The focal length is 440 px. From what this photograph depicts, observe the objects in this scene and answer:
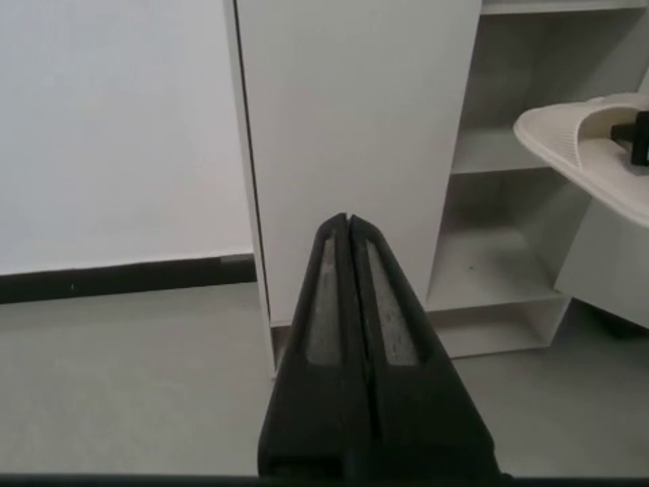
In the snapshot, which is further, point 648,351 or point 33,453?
point 648,351

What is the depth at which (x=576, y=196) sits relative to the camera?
0.717 m

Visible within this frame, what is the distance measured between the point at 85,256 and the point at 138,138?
0.288 metres

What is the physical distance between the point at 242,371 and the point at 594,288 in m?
0.630

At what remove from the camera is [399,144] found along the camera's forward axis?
1.829 feet

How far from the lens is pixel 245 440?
71.7 cm

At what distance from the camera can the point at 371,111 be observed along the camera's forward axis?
1.722ft

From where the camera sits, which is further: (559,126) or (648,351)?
(648,351)

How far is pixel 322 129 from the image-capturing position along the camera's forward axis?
526mm

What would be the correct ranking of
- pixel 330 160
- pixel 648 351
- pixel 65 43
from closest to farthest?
pixel 330 160 < pixel 65 43 < pixel 648 351

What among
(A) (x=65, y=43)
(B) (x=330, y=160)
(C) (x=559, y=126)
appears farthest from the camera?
(A) (x=65, y=43)

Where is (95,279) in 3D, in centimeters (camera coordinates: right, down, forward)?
(-48.3, 7.5, 90.4)

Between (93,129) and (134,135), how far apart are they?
6.7cm

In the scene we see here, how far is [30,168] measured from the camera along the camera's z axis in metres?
0.772

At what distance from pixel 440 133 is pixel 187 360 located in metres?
0.606

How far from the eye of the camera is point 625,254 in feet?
2.241

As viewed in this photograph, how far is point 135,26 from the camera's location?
68.2 centimetres

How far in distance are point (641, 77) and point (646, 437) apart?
588 millimetres

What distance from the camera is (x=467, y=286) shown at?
0.801 m

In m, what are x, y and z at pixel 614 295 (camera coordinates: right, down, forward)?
(0.473, 0.085, 0.724)

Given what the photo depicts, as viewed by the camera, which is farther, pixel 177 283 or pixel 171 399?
pixel 177 283

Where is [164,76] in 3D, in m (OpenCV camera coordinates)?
(-0.269, -0.279, 0.727)

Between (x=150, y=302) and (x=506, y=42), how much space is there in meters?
0.850
